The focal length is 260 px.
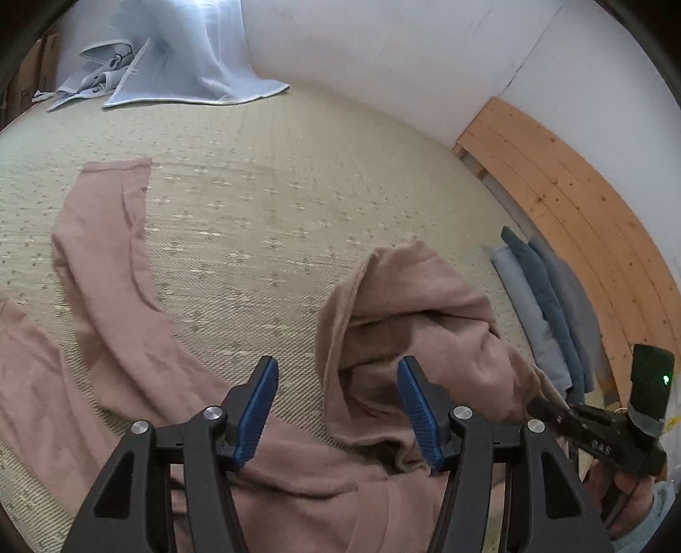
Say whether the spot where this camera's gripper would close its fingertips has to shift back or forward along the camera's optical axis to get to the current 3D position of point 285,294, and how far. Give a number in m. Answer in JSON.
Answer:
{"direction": "forward", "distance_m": 0.062}

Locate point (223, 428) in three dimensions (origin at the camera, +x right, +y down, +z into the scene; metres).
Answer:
(-0.034, 0.041, 0.067)

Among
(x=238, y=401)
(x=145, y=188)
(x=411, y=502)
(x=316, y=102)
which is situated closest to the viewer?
(x=238, y=401)

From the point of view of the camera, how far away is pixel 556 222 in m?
0.670

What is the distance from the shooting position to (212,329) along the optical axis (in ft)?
0.504

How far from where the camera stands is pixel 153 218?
179 mm

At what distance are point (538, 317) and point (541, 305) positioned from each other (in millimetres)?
21

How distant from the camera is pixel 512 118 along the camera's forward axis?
31.55 inches

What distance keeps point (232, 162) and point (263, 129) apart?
14.4 centimetres

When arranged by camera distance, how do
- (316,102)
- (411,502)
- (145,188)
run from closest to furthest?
(411,502), (145,188), (316,102)

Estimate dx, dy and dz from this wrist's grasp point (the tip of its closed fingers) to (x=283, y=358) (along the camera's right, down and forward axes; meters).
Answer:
(-0.034, 0.008, 0.034)

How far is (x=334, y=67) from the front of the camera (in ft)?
2.581

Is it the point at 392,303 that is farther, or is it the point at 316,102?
the point at 316,102

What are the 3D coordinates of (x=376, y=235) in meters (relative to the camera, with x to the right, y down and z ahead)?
(0.047, -0.066, 0.293)

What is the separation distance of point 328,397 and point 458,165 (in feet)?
3.388

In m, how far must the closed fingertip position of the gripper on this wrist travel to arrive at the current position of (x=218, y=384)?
0.073

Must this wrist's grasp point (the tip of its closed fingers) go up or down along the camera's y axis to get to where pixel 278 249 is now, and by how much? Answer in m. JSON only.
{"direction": "up", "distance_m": 0.071}

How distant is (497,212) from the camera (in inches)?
26.94

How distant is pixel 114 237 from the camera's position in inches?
5.90

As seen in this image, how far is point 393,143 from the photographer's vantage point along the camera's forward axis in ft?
1.979

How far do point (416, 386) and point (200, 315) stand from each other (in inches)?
5.36

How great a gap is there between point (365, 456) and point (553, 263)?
16.42 inches

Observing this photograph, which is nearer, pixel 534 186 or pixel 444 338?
pixel 444 338

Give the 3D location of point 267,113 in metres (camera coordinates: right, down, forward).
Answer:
(-0.137, -0.354, 0.417)

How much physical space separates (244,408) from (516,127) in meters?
1.358

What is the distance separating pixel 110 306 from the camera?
12.6cm

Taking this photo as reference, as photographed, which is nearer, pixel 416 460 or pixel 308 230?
pixel 416 460
